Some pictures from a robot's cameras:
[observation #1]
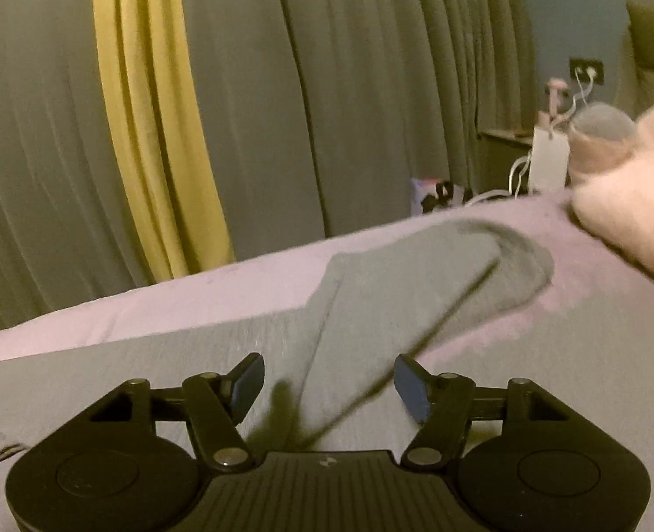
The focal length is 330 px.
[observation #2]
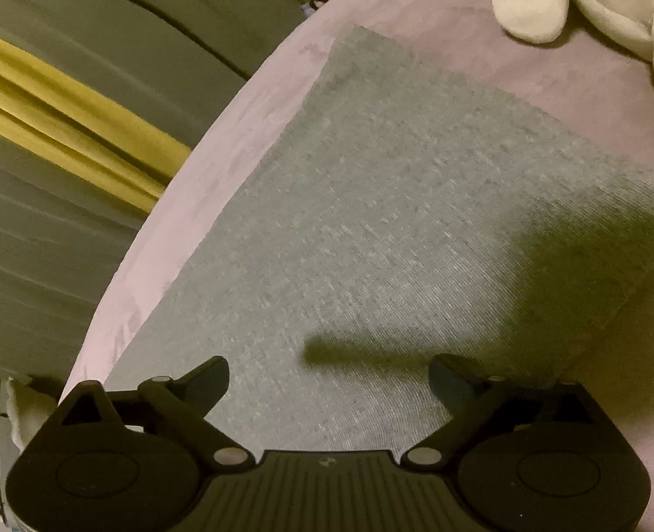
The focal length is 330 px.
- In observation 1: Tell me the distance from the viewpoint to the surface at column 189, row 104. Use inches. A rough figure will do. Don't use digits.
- thirty-three inches
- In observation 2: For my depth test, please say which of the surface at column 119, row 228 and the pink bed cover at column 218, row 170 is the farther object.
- the surface at column 119, row 228
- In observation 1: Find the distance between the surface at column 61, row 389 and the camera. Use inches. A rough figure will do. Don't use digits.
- eight inches
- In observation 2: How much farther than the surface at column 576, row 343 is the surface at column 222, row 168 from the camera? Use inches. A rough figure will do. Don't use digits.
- nine inches
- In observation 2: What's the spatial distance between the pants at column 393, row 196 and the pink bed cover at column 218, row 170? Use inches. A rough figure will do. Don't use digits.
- nine inches
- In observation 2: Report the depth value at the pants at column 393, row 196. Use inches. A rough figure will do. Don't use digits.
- seven inches
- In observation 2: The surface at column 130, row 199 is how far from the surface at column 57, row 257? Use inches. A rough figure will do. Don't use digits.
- nineteen inches
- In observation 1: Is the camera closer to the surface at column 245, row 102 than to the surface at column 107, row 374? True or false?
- false
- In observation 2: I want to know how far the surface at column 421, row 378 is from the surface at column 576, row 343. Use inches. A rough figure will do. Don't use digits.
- three inches
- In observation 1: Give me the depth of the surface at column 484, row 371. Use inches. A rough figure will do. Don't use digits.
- seven inches
